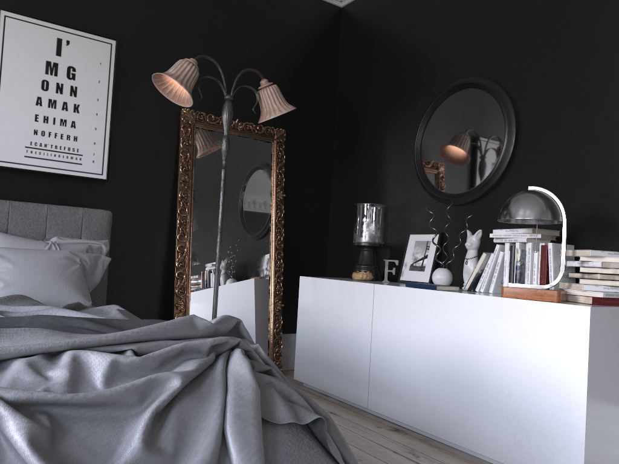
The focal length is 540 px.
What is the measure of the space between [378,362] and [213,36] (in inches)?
118

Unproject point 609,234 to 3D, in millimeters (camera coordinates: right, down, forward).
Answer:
(1681, -48, 3002)

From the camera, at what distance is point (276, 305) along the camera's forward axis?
468 centimetres

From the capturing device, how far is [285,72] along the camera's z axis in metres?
4.93

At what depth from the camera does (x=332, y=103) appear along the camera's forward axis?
5.23 meters

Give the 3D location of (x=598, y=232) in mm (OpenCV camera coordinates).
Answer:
(1647, -56, 3052)

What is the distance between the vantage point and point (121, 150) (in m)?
4.11

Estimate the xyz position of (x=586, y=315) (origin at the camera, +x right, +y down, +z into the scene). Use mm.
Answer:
(1251, 330, 2420)

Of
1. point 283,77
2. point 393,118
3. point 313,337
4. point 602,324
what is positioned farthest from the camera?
point 283,77

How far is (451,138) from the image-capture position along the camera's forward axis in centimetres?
396

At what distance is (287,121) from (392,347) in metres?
2.45

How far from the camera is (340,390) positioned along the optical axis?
3.85 meters

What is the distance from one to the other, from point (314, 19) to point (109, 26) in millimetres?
1942

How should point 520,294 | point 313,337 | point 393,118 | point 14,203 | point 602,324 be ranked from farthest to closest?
1. point 393,118
2. point 313,337
3. point 14,203
4. point 520,294
5. point 602,324

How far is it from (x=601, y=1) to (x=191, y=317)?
295cm

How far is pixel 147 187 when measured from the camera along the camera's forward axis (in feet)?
13.9

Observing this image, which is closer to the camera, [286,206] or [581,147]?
[581,147]

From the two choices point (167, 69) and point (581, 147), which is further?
point (167, 69)

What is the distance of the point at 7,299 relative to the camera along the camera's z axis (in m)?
2.65

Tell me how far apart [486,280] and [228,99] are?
217 cm

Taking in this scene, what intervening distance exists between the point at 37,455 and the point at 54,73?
3.27 m

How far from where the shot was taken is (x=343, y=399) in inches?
154
